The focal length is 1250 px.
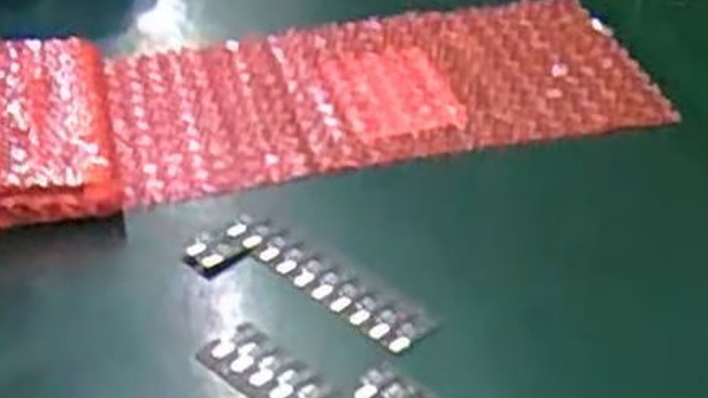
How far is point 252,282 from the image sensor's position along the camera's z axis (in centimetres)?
46.7

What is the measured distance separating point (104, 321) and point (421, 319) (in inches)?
4.65

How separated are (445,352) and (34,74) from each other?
0.22 m

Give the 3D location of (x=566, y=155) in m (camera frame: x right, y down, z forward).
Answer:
(0.088, -0.018, 0.527)

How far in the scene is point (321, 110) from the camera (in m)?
0.56

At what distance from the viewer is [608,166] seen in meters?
0.52

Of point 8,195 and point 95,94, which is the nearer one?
point 8,195

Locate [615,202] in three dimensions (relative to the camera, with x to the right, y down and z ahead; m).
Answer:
(0.104, 0.002, 0.506)

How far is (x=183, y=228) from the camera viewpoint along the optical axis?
49.2 centimetres

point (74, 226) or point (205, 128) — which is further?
point (205, 128)

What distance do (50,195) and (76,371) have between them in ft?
0.26

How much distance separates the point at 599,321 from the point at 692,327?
35mm

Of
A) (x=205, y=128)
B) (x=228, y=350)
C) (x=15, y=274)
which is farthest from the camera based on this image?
(x=205, y=128)

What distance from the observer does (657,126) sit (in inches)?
21.75

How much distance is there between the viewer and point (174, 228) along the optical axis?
0.49 metres

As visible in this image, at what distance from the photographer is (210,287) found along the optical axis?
18.36 inches

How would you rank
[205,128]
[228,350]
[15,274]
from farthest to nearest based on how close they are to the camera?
[205,128], [15,274], [228,350]

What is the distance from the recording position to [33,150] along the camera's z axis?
52.3cm

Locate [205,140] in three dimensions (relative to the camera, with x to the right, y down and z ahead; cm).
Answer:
(-6.5, -2.5, 54.5)

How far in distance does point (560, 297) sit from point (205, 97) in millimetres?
187

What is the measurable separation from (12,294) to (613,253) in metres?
0.23

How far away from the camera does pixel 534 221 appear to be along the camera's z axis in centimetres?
50.7

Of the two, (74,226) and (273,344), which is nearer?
(273,344)
